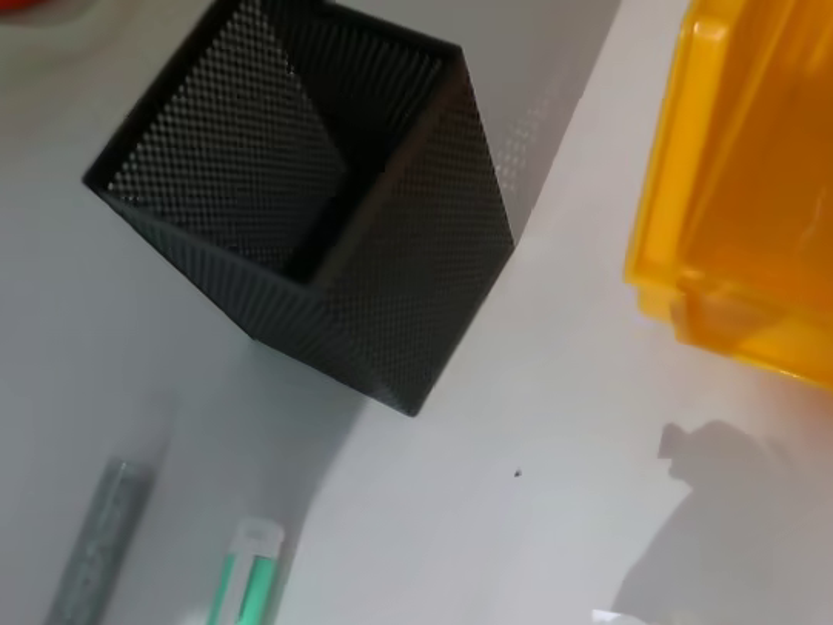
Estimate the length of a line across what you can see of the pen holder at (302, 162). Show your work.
Physical size ≈ 12.3 cm
Edge pixels: (159, 77), (497, 275)
Apparent size = √((497 - 159)² + (275 - 77)²) = 392 px
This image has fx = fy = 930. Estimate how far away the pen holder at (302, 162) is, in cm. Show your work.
Depth = focal length · physical size / apparent size = 930 · 12.3 / 392 = 29.2 cm
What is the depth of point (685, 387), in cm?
29.6
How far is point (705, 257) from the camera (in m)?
0.304
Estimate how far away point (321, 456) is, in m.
0.311
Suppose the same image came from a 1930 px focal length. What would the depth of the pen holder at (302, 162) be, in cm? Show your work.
Depth = focal length · physical size / apparent size = 1930 · 12.3 / 392 = 60.6 cm
